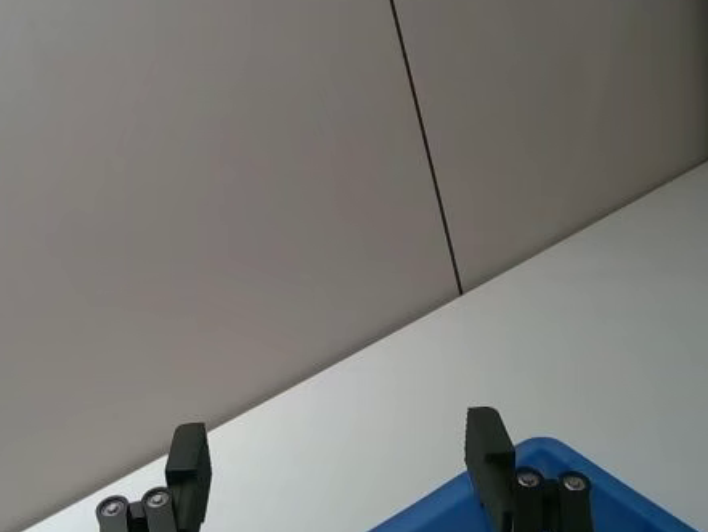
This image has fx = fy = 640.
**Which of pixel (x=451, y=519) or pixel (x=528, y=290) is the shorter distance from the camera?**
Pixel (x=451, y=519) is in front.

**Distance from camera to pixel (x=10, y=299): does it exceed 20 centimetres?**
yes

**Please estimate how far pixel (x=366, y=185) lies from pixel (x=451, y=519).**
33.5 centimetres or so.

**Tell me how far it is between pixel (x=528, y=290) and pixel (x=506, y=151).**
Close to 14.3 centimetres.

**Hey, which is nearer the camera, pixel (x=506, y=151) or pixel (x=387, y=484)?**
That's pixel (x=387, y=484).

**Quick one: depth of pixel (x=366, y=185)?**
I'd say 58.5 centimetres.

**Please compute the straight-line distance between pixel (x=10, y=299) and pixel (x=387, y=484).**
Estimated: 29.8 centimetres.

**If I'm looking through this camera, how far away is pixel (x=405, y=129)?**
59.4 centimetres or so.

